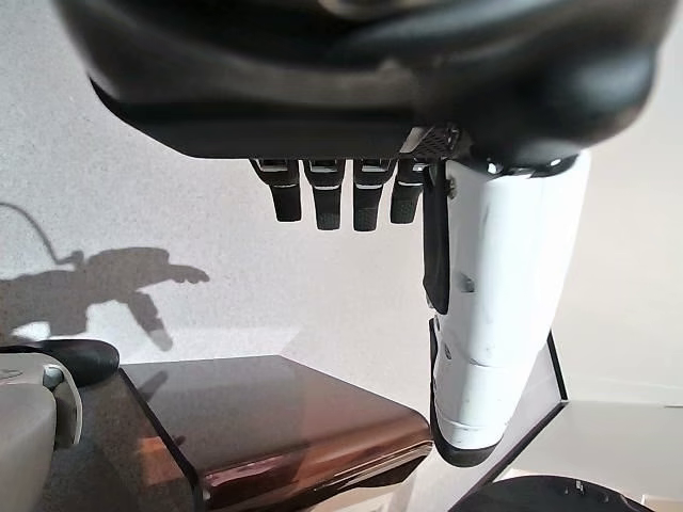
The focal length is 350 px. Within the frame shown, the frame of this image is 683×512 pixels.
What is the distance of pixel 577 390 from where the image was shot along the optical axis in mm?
1514

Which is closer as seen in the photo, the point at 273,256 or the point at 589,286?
the point at 273,256

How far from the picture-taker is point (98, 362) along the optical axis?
0.48 m

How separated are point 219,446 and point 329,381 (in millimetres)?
243

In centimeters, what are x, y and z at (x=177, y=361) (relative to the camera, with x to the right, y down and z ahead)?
(-28.3, 17.8, 56.7)

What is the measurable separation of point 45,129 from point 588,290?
1.73 metres

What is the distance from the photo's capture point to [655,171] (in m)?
1.19

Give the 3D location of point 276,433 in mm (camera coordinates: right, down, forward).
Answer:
(-67, 164, 313)

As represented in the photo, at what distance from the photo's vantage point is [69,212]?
20.28 inches

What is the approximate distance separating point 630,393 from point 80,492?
1.77 metres

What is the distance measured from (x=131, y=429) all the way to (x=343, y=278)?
49.4 cm

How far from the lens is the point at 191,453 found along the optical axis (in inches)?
10.47

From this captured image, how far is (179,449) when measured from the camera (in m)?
0.27

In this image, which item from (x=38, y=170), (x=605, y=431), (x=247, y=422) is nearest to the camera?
(x=247, y=422)

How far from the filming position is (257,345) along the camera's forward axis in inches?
26.16

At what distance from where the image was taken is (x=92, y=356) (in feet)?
1.56

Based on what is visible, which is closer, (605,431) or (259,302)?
(259,302)

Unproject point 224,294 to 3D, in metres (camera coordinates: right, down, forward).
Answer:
(-0.234, 0.079, 0.642)

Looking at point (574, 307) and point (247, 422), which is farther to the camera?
point (574, 307)

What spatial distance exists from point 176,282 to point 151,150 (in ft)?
0.78

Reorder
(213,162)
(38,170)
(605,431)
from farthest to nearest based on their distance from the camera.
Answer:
(605,431), (213,162), (38,170)

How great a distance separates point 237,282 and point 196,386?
25.5cm

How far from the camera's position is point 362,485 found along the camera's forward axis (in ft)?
1.06
